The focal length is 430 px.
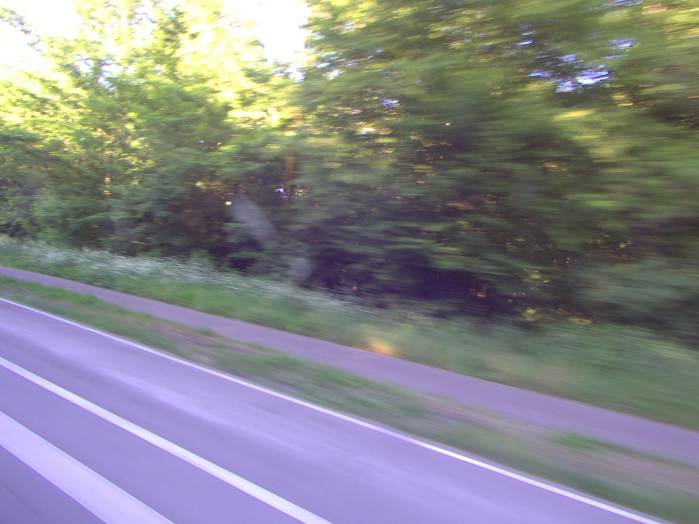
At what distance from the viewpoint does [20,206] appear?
23156 millimetres

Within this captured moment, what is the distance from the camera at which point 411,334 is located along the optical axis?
911 centimetres

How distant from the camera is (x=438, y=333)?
31.2 ft

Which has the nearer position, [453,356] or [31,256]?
[453,356]

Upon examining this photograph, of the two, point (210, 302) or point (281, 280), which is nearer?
point (210, 302)

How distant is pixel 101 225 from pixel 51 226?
2.08 m

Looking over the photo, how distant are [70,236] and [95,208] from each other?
1.63 m

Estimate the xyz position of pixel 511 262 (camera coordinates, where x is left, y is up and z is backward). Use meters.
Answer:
(-3.31, -0.02, -8.82)

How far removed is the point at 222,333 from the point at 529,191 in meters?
6.93

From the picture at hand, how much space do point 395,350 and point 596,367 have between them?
370 cm

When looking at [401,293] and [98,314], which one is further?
[401,293]

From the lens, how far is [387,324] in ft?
34.3

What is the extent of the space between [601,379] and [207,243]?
1648cm

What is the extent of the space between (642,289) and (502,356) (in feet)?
9.29

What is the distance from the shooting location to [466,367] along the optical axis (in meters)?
8.11

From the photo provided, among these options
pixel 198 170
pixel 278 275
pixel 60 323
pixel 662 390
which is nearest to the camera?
pixel 662 390

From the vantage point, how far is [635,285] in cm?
850

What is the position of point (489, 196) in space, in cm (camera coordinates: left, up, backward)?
(-295, 133, -907)

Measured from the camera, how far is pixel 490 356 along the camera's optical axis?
8.29 m

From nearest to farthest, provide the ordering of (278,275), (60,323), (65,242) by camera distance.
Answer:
(60,323) < (278,275) < (65,242)

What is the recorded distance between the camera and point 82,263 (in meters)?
15.8

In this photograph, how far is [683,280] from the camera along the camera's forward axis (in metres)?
8.14

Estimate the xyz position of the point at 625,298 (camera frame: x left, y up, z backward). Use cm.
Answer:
(-534, -69, -831)
